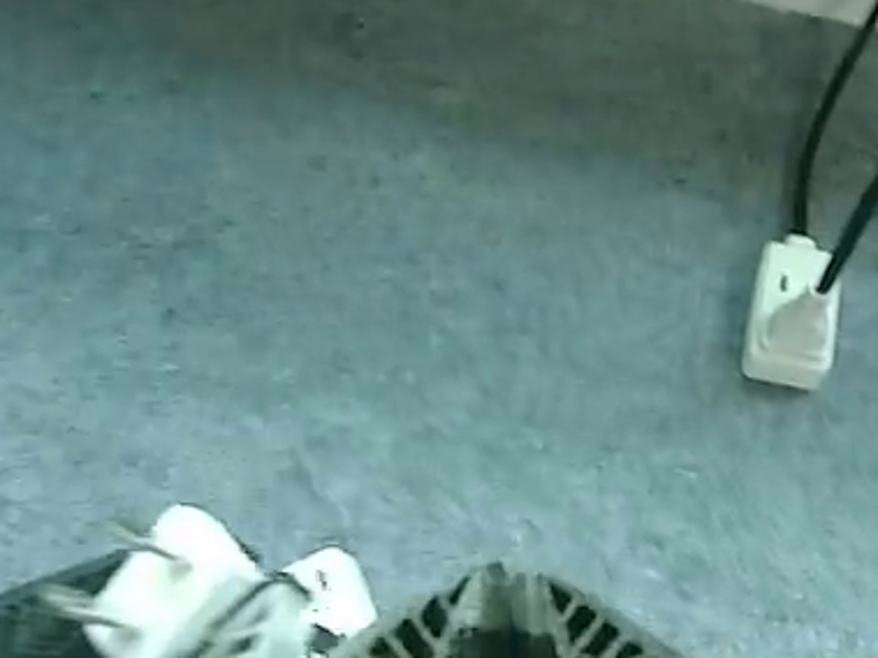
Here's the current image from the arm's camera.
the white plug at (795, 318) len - 2 in
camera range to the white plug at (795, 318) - 14 in
